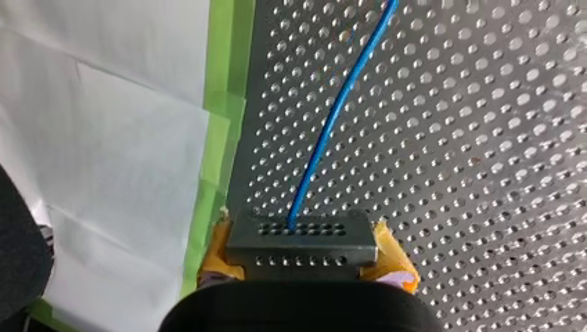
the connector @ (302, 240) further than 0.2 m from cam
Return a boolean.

False

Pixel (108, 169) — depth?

0.566 m.

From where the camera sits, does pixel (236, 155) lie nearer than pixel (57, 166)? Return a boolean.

True

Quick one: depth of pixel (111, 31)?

0.487 m.

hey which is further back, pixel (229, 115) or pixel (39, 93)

Pixel (39, 93).

